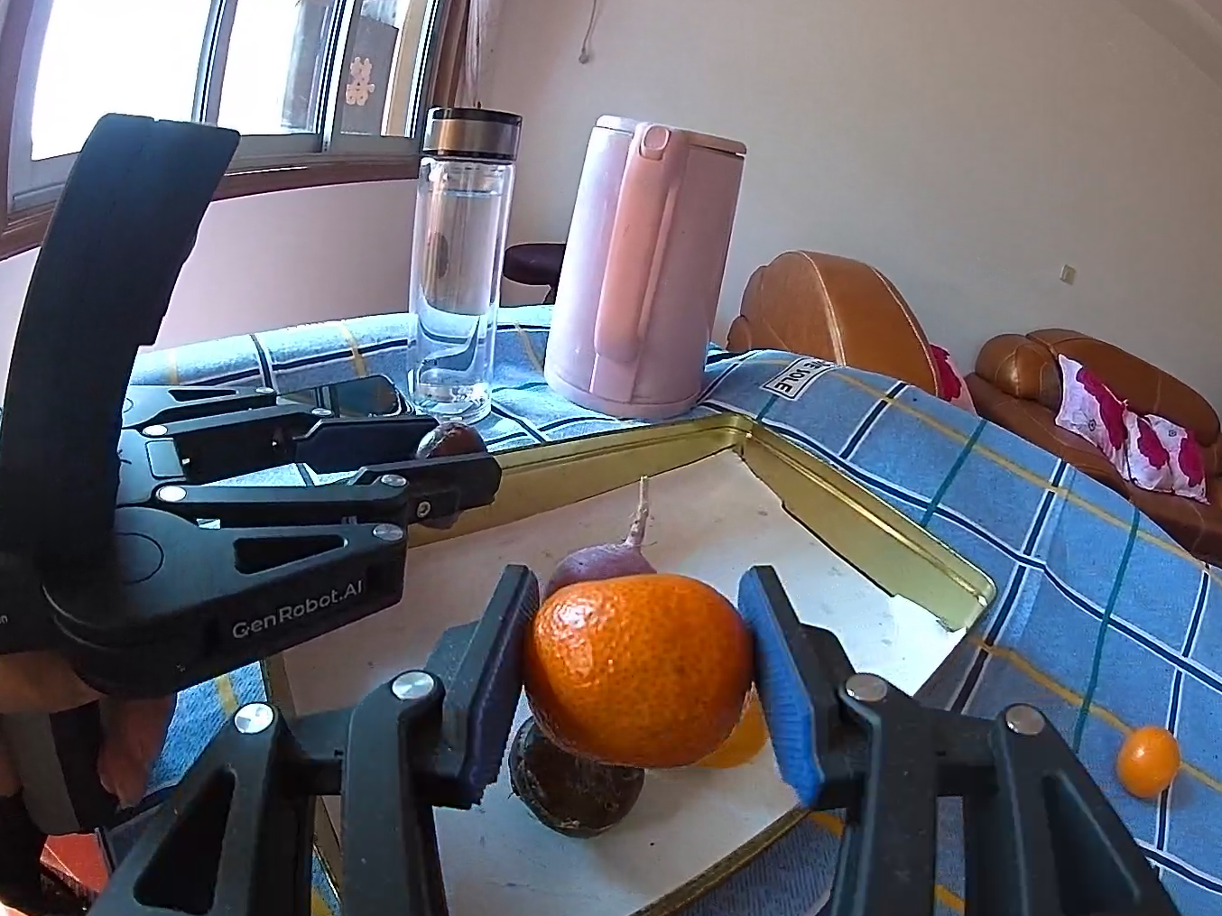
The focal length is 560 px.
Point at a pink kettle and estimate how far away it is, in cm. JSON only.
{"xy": [645, 256], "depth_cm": 32.9}
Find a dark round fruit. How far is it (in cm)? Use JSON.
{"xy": [575, 794], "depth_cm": 13.1}
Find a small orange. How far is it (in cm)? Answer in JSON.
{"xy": [635, 668], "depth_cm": 8.7}
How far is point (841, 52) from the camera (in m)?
1.857
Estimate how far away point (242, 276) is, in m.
1.108
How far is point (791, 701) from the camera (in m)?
0.077
